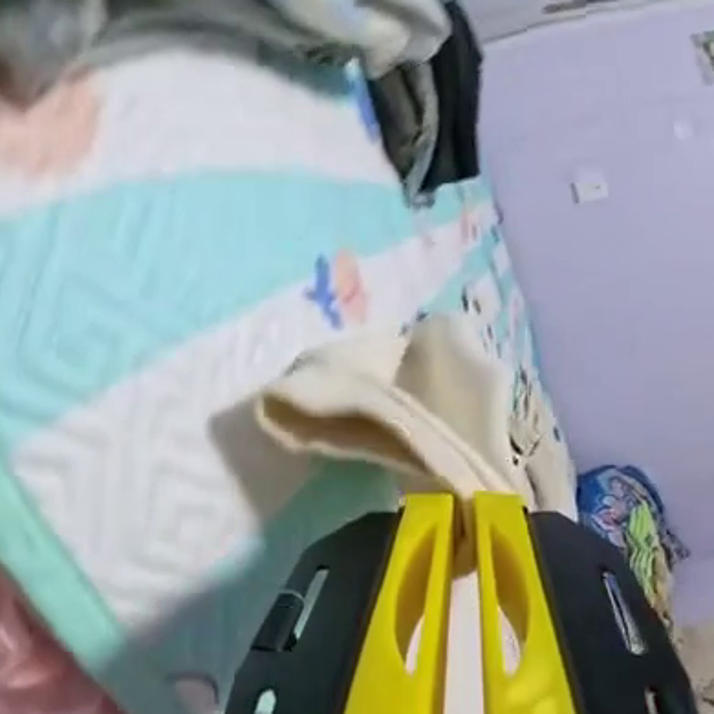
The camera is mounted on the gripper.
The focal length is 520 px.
Looking through the camera, point <691, 248> is about 1.84 metres away.
The distance between the camera and point <650, 312> comes out to 1.97 metres.
In this photo, of point <187, 649> and point <546, 204>, the one closer to the camera is point <187, 649>.
Between point <627, 379> and point <341, 88>, the greater distance from the camera belongs to point <627, 379>.
Seen from the camera, point <57, 379> lies at a depth of 0.19 metres.
